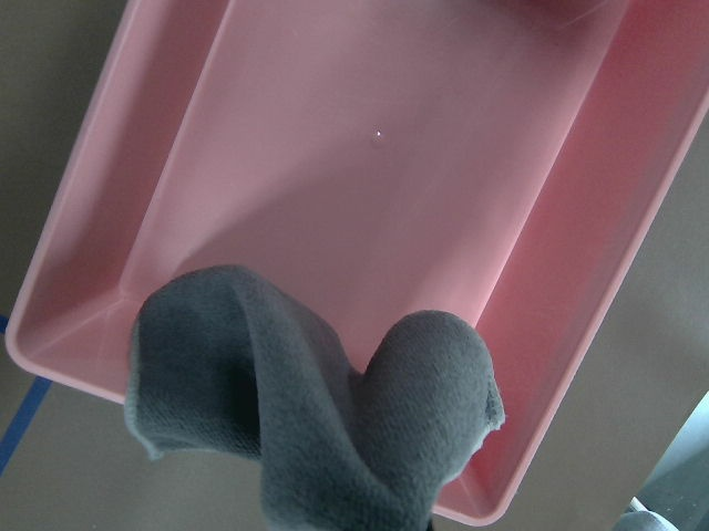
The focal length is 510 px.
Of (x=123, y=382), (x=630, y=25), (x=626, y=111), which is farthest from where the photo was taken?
(x=630, y=25)

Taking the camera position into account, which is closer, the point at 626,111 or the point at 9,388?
the point at 626,111

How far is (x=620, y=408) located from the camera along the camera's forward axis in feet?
1.184

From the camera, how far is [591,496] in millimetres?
370

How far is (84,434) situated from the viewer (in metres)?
0.324

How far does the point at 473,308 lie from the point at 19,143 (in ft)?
0.956

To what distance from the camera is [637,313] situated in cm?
35.0

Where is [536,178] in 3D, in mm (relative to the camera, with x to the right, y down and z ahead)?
(116, -55, 328)

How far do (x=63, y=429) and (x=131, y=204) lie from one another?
0.159 meters

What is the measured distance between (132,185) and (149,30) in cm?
8.2

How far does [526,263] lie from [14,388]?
0.324m

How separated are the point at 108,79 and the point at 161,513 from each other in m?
0.277

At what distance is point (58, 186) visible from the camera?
0.980 ft

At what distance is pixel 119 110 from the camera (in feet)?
0.703

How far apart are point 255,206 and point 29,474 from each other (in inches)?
8.84

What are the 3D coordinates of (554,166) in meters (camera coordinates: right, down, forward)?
(0.127, -0.062, 0.327)

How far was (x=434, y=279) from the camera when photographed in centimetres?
33.0

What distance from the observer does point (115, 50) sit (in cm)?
19.7

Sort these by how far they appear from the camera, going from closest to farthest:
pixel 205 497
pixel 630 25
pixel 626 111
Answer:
pixel 626 111, pixel 630 25, pixel 205 497

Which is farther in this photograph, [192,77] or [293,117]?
[293,117]

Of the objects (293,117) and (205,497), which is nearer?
(293,117)

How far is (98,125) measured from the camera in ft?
0.667

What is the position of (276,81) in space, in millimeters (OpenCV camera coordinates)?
(-46, -107, 300)
